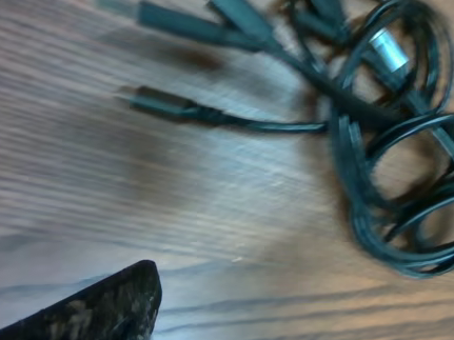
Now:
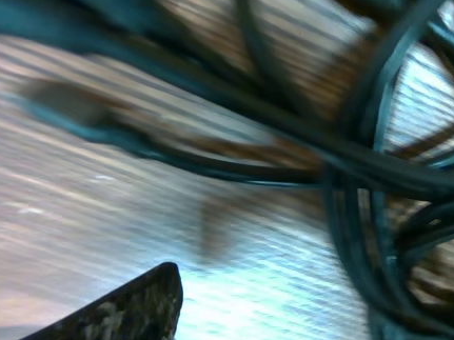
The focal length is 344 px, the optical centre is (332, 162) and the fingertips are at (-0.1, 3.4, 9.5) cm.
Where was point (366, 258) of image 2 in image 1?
[355, 162]
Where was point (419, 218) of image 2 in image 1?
[375, 140]
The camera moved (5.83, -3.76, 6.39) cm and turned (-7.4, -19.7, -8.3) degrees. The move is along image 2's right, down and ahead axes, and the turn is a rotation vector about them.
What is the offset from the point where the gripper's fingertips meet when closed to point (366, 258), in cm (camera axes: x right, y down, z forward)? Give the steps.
Match in image 1: (355, 162)
Lens distortion: small
Without the rotation = (355, 162) rotated by (7.4, 19.7, 8.3) degrees = (485, 128)
Disparity in y = 128 - 258 = -130 px
Pixels from centre = 128 - 162 = -34 px
Depth = (focal length × move down - pixels from centre × move ahead) / disparity = (344 × (-3.76) - (-34) × 6.39) / (-130) = (-1293.44 - (-217.26)) / (-130) = -1076.18 / (-130) = 8.3 cm
Right of the camera = (x - centre x) × depth / focal length = (366 - 332) × 8.3 / 344 = 0.8 cm
Down from the camera = (y - centre y) × depth / focal length = (258 - 162) × 8.3 / 344 = 2.3 cm
From the fingertips = (right, down, depth) - fingertips = (0.8, 2.3, 8.3) - (-0.1, 3.4, 9.5) = (0.9, -1.1, -1.2) cm
Between the fingers? maybe
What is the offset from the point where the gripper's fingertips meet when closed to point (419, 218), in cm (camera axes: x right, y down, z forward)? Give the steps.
Match in image 1: (375, 140)
Lens distortion: small
Without the rotation = (375, 140) rotated by (7.4, 19.7, 8.3) degrees = (514, 106)
Disparity in y = 106 - 218 = -112 px
Pixels from centre = 106 - 162 = -56 px
Depth = (focal length × move down - pixels from centre × move ahead) / disparity = (344 × (-3.76) - (-56) × 6.39) / (-112) = (-1293.44 - (-357.84)) / (-112) = -935.6 / (-112) = 8.4 cm
Right of the camera = (x - centre x) × depth / focal length = (419 - 332) × 8.4 / 344 = 2.1 cm
Down from the camera = (y - centre y) × depth / focal length = (218 - 162) × 8.4 / 344 = 1.4 cm
From the fingertips = (right, down, depth) - fingertips = (2.1, 1.4, 8.4) - (-0.1, 3.4, 9.5) = (2.2, -2.0, -1.1) cm
Between the fingers? no
